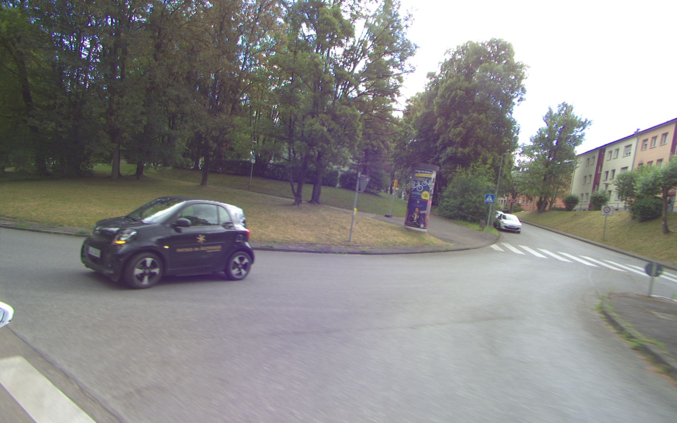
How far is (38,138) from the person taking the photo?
2247cm

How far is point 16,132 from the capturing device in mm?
21756

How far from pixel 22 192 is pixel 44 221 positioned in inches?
302

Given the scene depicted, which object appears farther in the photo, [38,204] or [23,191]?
[23,191]

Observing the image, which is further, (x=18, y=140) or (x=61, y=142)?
(x=61, y=142)

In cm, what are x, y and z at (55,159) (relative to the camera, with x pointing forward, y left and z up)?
(2270, 1857, 389)

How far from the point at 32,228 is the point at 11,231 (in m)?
0.60

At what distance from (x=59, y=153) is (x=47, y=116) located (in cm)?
413

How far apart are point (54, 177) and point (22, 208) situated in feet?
50.1

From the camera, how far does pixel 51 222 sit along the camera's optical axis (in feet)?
37.6

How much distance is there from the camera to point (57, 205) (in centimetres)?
1375

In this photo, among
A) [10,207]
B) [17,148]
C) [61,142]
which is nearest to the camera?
[10,207]

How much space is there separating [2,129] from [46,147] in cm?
266

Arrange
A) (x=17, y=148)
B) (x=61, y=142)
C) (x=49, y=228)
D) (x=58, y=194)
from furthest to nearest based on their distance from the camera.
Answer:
(x=61, y=142)
(x=17, y=148)
(x=58, y=194)
(x=49, y=228)

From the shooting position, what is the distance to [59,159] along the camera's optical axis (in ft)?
75.3

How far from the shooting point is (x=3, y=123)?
20242 mm

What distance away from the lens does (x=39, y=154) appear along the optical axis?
25.3 m

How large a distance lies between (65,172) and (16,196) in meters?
9.33

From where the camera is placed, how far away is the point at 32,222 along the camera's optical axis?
11.3 metres

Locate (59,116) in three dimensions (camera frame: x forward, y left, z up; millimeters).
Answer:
(19761, 15959, 5724)

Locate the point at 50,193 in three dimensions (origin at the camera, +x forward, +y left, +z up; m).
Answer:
(16.83, 13.99, 1.29)

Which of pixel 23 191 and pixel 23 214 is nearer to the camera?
pixel 23 214

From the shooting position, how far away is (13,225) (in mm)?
10736
